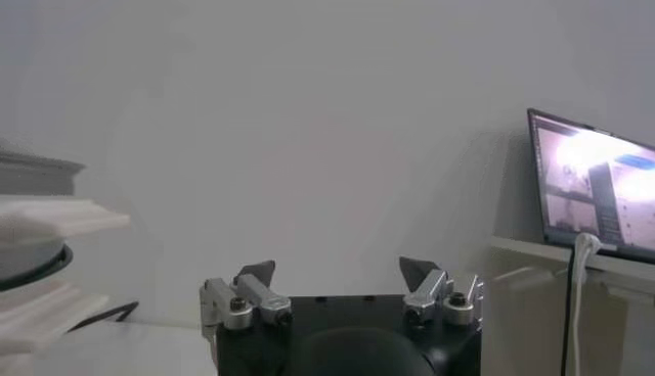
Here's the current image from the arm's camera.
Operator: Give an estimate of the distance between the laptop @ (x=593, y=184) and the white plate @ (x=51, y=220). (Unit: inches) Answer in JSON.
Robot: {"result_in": 32.6}
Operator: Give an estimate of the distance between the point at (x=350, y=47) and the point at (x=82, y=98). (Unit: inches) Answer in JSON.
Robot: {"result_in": 16.9}
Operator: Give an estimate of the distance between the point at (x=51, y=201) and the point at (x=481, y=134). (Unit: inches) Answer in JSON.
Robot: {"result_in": 26.8}
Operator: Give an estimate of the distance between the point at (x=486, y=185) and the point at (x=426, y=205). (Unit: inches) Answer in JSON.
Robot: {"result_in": 5.6}
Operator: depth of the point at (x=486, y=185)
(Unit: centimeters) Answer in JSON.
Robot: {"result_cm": 67.7}
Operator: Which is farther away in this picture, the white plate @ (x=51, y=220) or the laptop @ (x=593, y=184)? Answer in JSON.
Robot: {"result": "laptop"}
